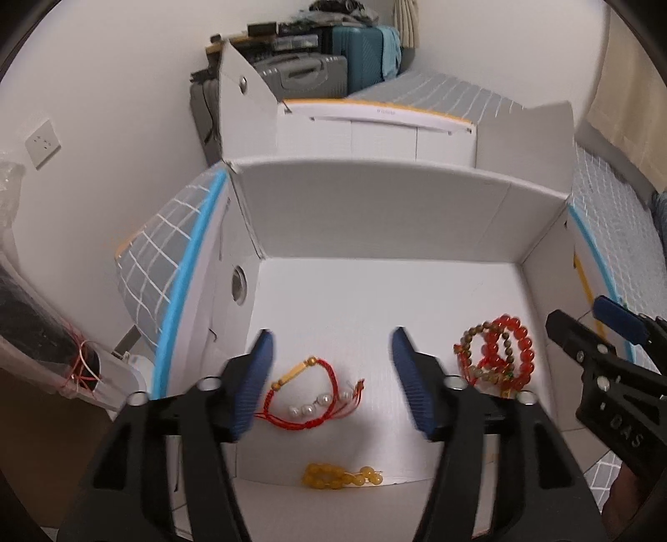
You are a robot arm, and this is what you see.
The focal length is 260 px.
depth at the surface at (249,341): 222 millimeters.
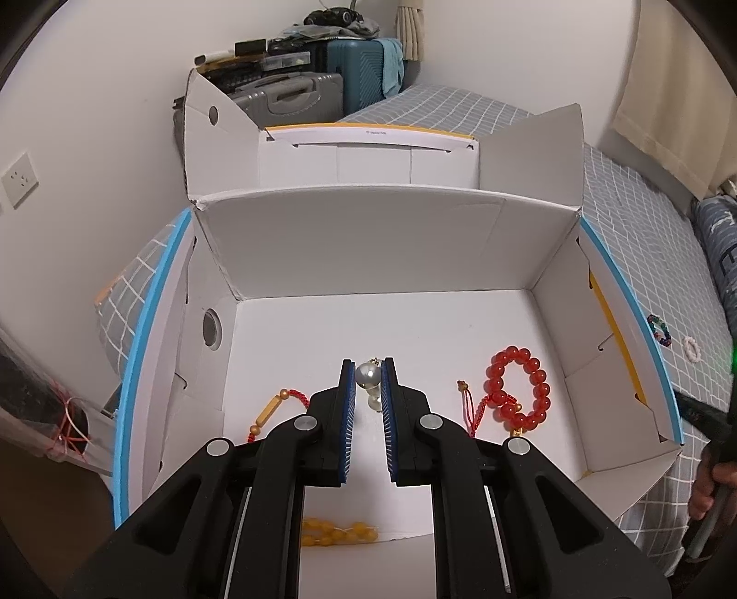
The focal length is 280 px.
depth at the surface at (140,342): 111 millimeters.
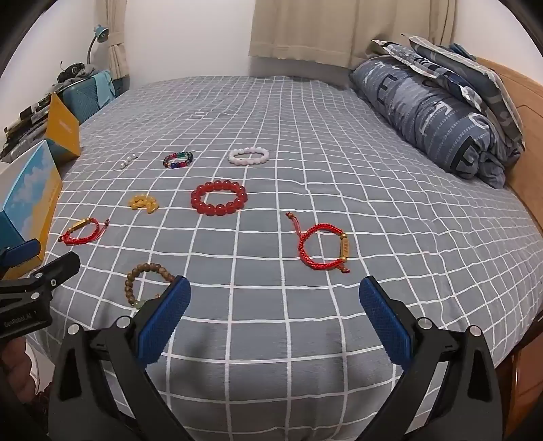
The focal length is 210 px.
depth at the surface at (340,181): 344 millimeters.
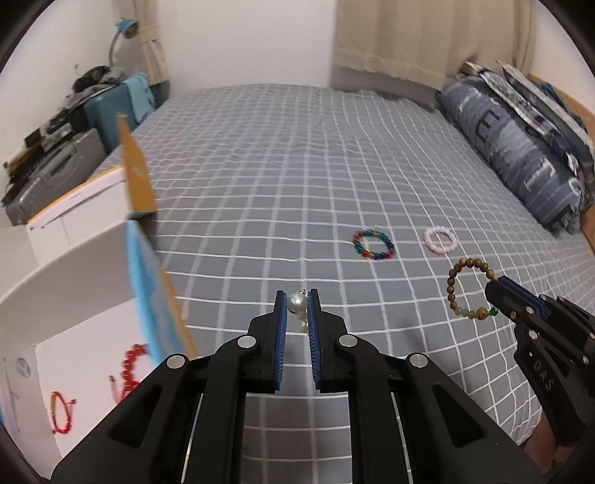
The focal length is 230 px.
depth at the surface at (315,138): 630 millimeters.
